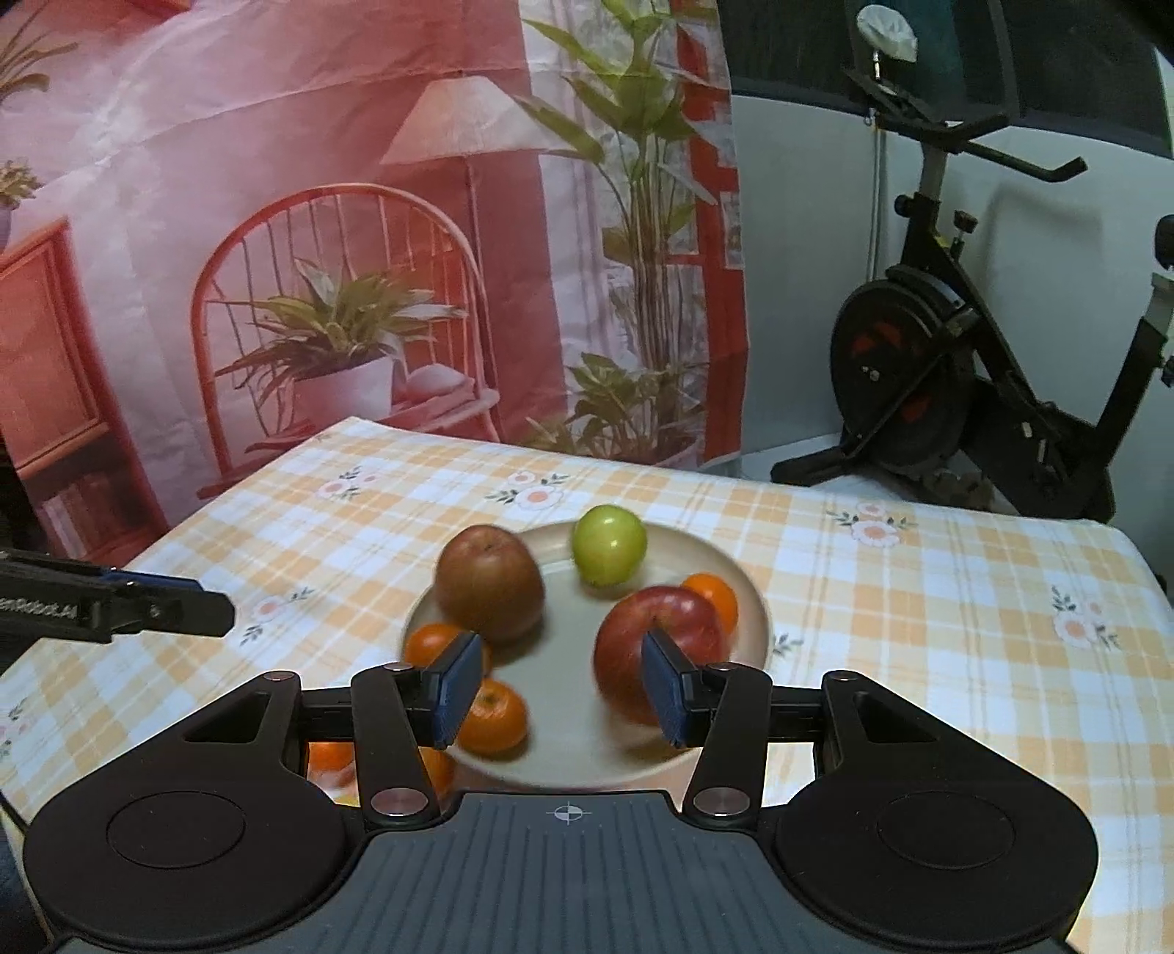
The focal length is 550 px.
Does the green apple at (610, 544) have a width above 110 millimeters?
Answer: no
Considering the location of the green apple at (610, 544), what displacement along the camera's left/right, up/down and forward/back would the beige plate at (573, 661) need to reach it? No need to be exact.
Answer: 22 millimeters right, 62 millimeters up, 31 millimeters forward
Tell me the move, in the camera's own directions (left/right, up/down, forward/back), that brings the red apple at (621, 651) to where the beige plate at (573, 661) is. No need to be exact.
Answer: 19 millimeters left, 22 millimeters down, 64 millimeters forward
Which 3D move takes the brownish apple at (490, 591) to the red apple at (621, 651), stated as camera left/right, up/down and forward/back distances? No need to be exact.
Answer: 61 millimeters right, 17 millimeters down, 54 millimeters back
